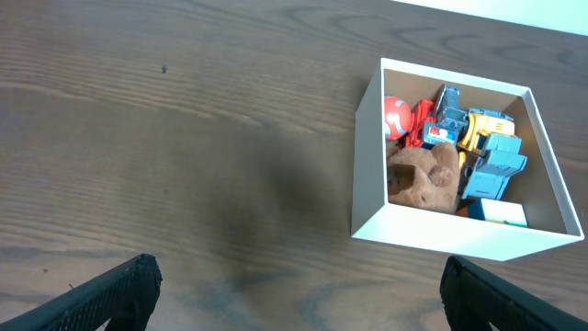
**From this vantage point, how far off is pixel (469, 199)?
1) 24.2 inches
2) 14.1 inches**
2

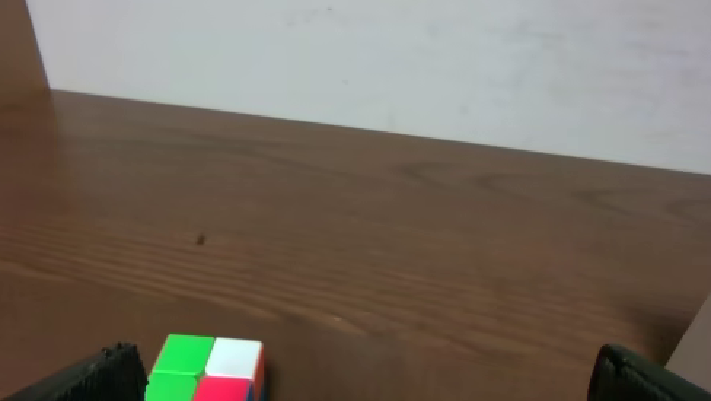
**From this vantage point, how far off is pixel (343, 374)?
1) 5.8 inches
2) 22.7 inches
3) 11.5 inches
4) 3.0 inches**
3

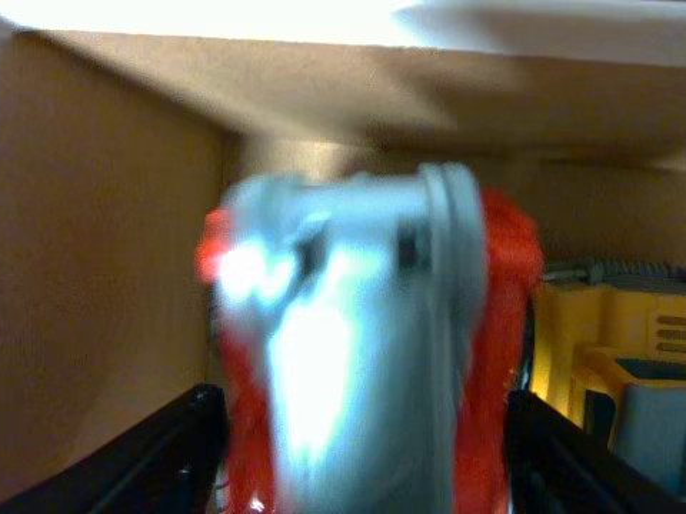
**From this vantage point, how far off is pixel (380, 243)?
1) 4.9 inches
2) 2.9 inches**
2

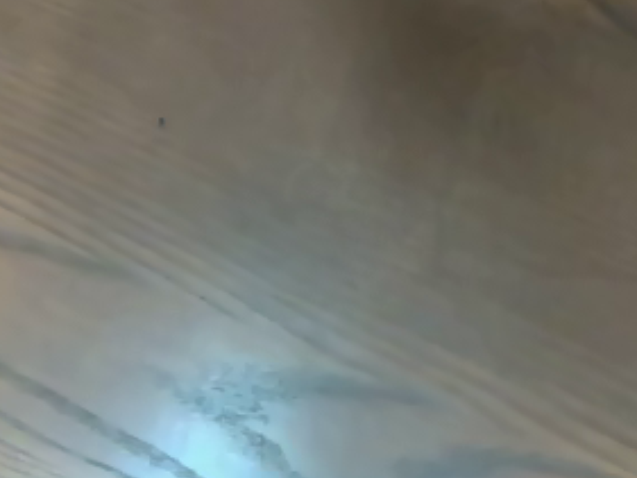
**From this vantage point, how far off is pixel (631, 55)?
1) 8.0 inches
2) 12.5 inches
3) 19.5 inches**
2

